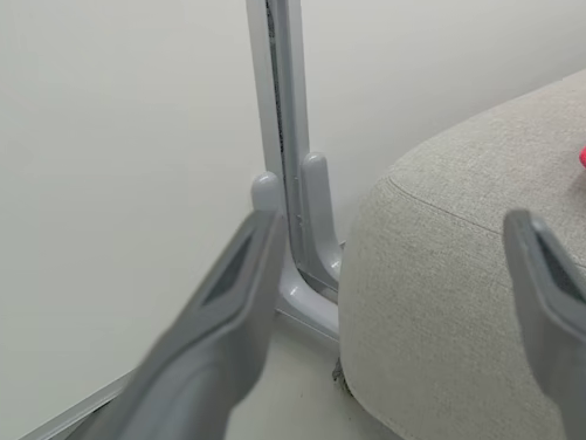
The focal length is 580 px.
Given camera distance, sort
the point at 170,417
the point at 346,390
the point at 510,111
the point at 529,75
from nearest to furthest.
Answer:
the point at 170,417 → the point at 510,111 → the point at 346,390 → the point at 529,75

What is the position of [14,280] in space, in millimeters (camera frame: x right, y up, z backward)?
(-242, -52, -568)

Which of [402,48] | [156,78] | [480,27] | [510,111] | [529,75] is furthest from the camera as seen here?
[529,75]

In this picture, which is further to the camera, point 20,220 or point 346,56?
point 346,56

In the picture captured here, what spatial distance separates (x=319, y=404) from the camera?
2.316 ft

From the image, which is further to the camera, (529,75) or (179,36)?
(529,75)

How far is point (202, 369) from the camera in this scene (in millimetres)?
79

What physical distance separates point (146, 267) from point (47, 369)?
130 millimetres

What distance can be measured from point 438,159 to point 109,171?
317 millimetres

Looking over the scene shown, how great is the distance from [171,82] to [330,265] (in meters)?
0.347

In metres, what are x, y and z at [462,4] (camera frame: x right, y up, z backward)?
(0.264, 0.341, -0.852)

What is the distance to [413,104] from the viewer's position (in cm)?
86.0

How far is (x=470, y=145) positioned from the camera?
468mm

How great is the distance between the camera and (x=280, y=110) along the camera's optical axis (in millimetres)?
718

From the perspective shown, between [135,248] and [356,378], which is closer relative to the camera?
[356,378]

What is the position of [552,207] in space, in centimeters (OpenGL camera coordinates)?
(17.7, 0.8, -36.7)

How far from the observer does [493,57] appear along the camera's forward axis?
956 mm

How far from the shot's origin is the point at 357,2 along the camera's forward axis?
71.7 cm

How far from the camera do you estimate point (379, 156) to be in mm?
849

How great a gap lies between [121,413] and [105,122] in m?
0.530

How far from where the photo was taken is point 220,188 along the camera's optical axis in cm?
68.0

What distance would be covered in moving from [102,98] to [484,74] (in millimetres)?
661

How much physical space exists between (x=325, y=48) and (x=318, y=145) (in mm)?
127
